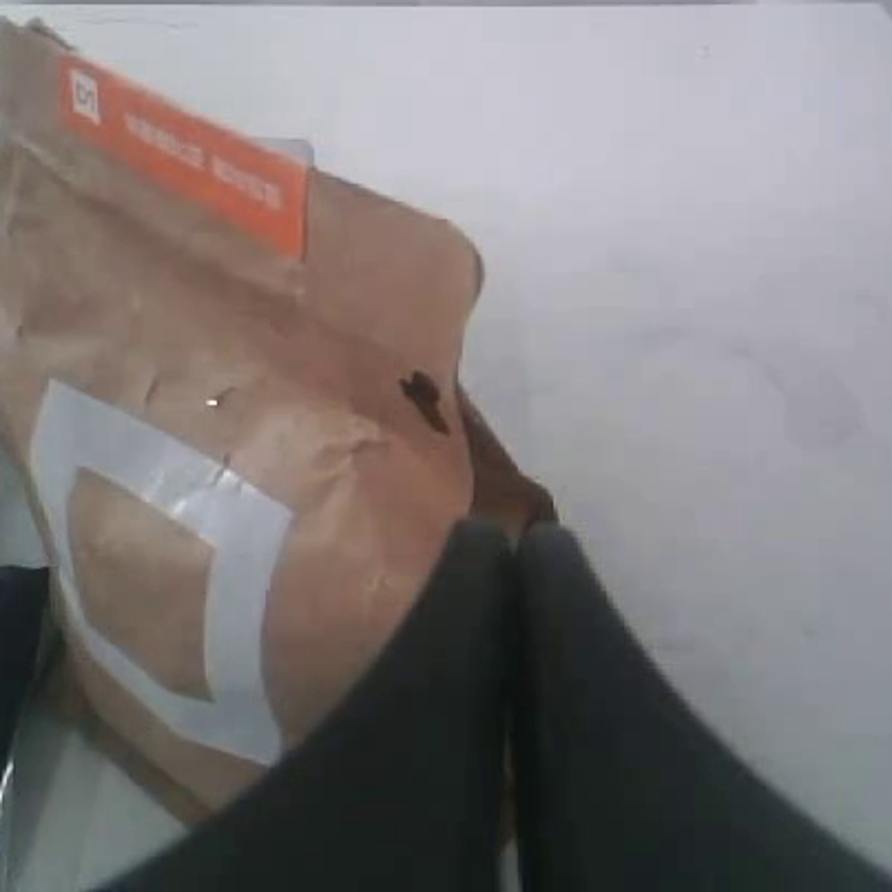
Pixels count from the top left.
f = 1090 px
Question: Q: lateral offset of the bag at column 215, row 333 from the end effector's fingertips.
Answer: 5.3 cm to the left

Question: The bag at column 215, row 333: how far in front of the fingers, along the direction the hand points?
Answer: approx. 8.5 cm

